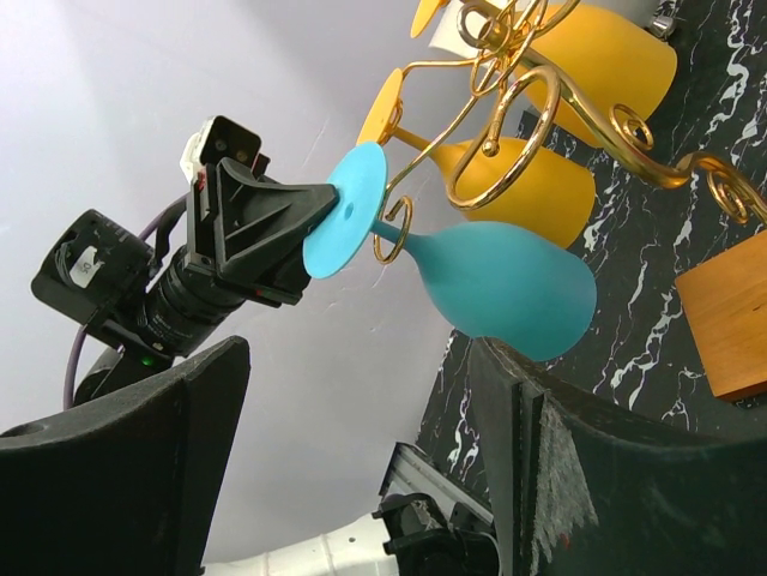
Q1. Fingertips to the disc near 361,174, what's the distance?
A1. 11.6 cm, roughly.

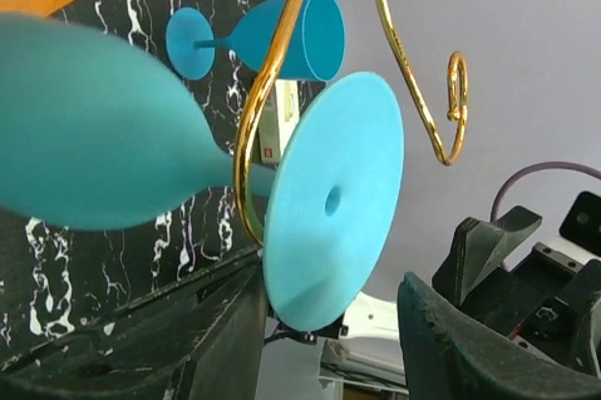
Q2. Fingertips to the disc near 333,203, what's the distance?
A2. 2.1 cm, roughly.

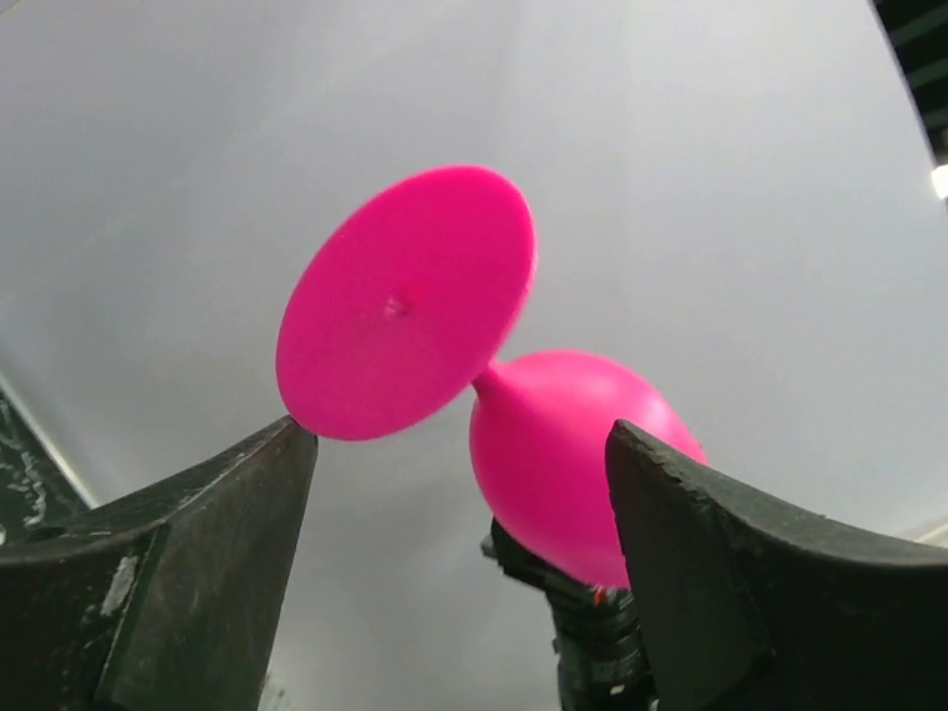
Q3. Fingertips to the disc near 409,299, what's the distance?
A3. 4.0 cm, roughly.

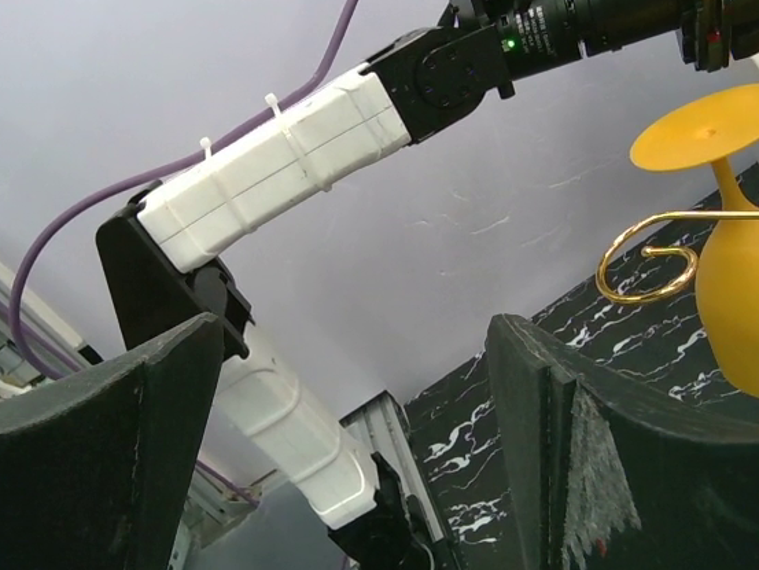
Q4. Fingertips to the disc near 722,122, what's the distance?
A4. 23.1 cm, roughly.

